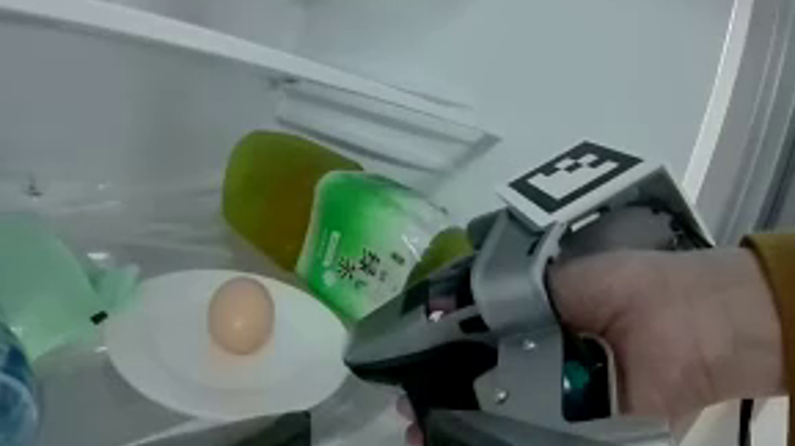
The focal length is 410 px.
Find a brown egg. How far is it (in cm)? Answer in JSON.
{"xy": [235, 315], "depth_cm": 23.5}
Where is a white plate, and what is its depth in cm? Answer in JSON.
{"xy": [166, 362], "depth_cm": 20.4}
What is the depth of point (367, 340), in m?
0.227
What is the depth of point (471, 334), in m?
0.191
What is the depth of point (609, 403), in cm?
12.5
